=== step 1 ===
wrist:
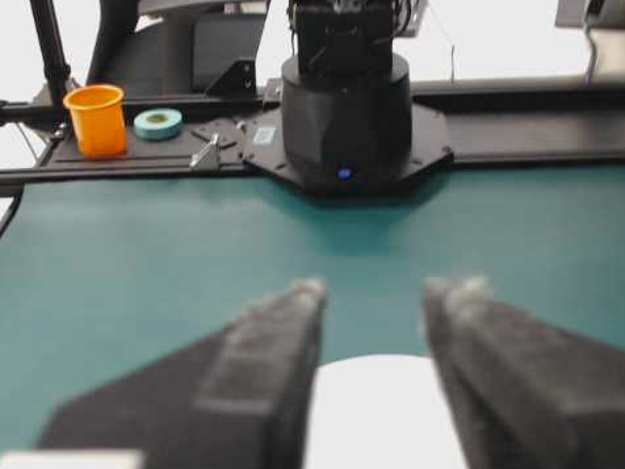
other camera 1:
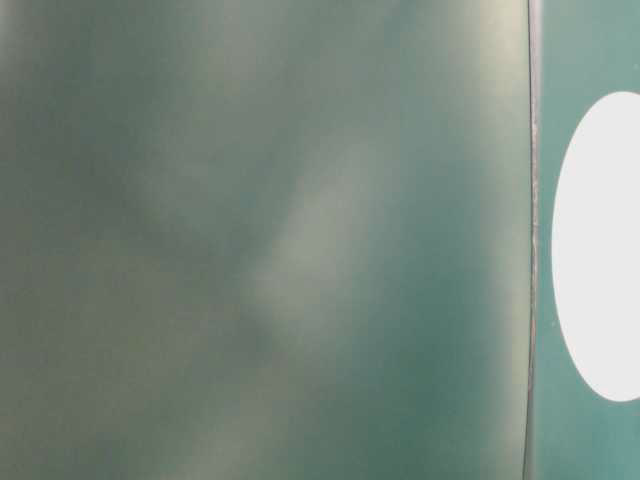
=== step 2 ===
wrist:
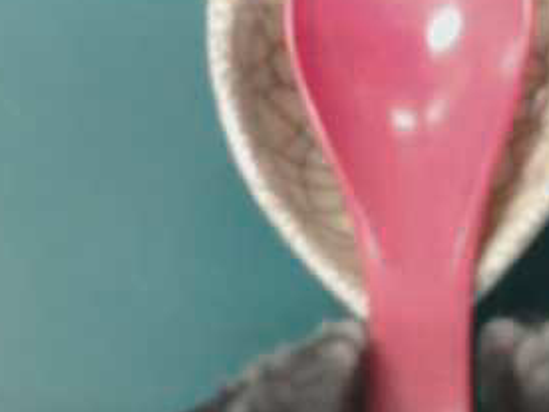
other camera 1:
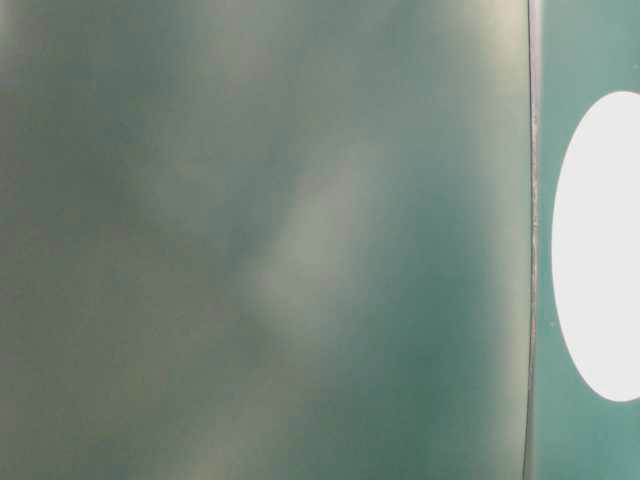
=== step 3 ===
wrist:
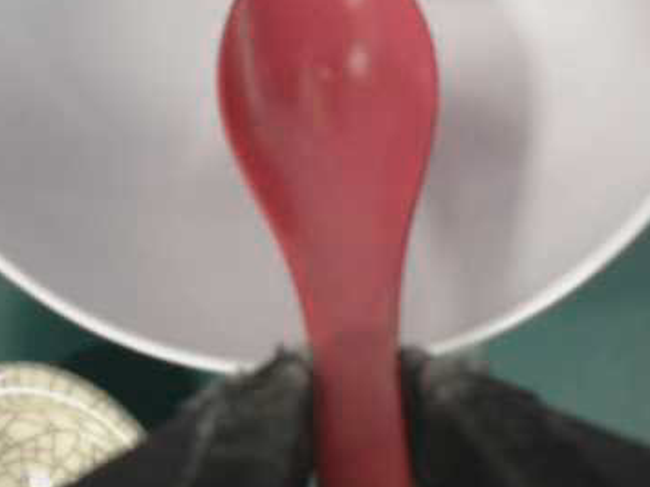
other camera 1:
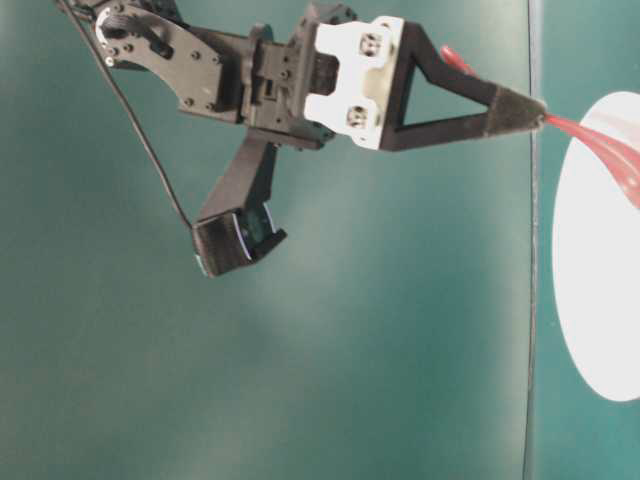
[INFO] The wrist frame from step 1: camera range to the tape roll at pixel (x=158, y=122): 35.1 inches
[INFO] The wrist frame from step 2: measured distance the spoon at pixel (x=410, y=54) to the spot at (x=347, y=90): 0.4 inches
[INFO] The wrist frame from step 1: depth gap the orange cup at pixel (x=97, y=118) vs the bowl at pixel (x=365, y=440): 13.2 inches
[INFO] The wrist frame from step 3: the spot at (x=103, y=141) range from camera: 8.8 inches
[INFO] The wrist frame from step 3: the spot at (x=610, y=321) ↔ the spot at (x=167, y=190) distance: 4.0 inches
